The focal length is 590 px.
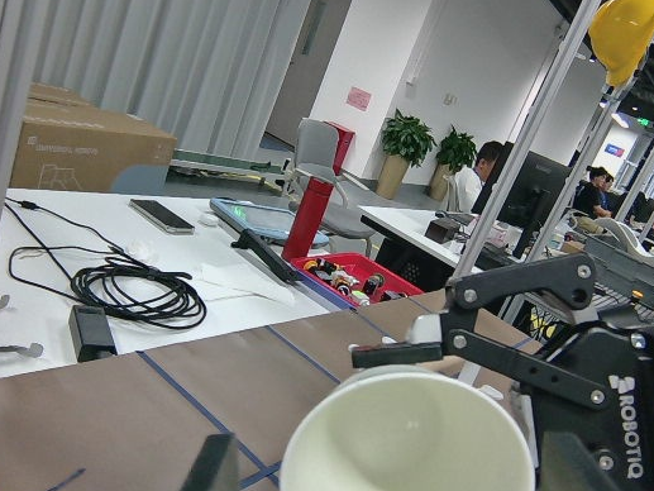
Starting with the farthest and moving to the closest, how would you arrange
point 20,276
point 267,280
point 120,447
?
point 267,280 > point 20,276 > point 120,447

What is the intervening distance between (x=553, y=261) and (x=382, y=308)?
98.1 cm

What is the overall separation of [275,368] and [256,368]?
0.031 m

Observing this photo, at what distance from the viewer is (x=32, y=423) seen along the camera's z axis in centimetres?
58.1

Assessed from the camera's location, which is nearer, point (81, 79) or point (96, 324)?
point (96, 324)

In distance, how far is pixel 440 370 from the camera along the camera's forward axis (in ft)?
0.897

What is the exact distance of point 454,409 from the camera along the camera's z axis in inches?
8.39

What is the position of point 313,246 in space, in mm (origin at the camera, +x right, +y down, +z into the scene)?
(-37, 2, 1559)

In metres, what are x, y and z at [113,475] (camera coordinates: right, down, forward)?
(-0.200, 0.215, 0.559)

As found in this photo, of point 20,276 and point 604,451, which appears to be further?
point 20,276

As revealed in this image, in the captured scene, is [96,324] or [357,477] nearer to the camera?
[357,477]

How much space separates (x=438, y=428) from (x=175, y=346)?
0.630 meters

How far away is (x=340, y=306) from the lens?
128.6 cm

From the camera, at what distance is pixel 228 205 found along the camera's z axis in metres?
1.604

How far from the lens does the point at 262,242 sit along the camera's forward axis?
4.659ft

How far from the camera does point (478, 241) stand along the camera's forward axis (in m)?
1.416

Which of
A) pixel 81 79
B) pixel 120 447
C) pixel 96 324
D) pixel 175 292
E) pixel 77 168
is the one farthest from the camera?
pixel 81 79

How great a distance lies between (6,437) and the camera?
0.553 m

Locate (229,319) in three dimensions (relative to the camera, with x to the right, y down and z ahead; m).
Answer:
(-0.179, 0.136, 1.091)

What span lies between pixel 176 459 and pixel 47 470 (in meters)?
0.121

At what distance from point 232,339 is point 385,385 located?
67.9 centimetres

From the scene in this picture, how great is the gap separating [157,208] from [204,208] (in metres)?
0.174

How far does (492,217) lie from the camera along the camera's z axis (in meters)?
1.394
